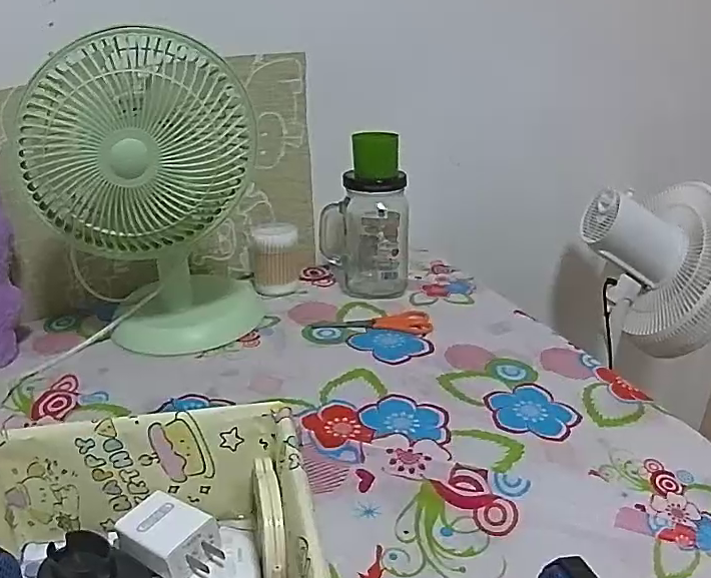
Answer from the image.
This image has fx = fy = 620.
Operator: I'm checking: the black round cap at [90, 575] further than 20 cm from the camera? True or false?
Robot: True.
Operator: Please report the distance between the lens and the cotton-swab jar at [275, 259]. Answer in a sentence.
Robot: From the lens, the cotton-swab jar at [275, 259] is about 72.5 cm away.
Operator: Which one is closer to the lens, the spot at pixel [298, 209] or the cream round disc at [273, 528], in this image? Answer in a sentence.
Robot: Depth-wise, of the spot at pixel [298, 209] and the cream round disc at [273, 528], the nearer is the cream round disc at [273, 528].
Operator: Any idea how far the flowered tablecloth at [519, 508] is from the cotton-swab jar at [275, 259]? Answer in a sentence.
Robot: The actual distance between the flowered tablecloth at [519, 508] and the cotton-swab jar at [275, 259] is close to 43.1 cm.
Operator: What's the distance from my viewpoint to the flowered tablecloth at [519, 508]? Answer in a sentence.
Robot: Relative to the camera, the flowered tablecloth at [519, 508] sits at a depth of 39.6 cm.
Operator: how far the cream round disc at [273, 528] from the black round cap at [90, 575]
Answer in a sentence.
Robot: In the real scene, the cream round disc at [273, 528] and the black round cap at [90, 575] are separated by 10.4 cm, point to point.
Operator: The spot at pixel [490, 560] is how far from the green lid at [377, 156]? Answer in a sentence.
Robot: The real-world distance between the green lid at [377, 156] and the spot at pixel [490, 560] is approximately 44.9 cm.
